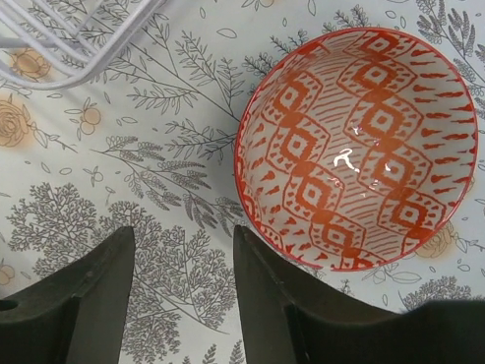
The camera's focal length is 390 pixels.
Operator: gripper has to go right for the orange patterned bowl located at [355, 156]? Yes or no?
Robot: yes
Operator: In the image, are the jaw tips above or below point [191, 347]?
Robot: Above.
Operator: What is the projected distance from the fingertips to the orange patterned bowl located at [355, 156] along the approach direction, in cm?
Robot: 8 cm forward.
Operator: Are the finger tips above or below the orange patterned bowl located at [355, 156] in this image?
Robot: Below.
